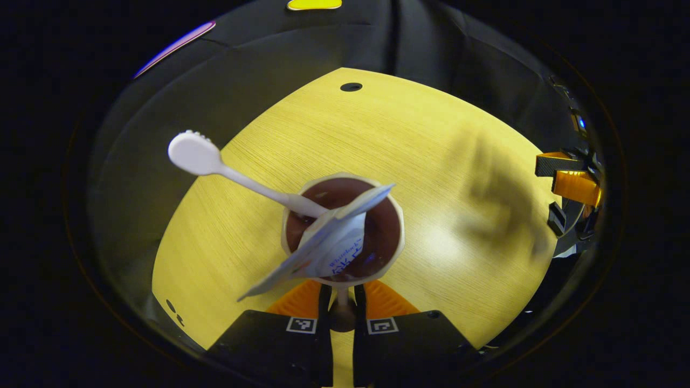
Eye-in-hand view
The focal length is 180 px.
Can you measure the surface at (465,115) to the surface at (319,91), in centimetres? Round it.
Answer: 35 centimetres
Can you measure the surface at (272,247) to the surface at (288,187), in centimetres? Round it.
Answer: 10 centimetres
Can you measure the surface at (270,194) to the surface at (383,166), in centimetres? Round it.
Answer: 19 centimetres
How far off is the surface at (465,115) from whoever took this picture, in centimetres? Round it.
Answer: 28 centimetres
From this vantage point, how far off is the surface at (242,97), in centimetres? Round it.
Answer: 24 centimetres
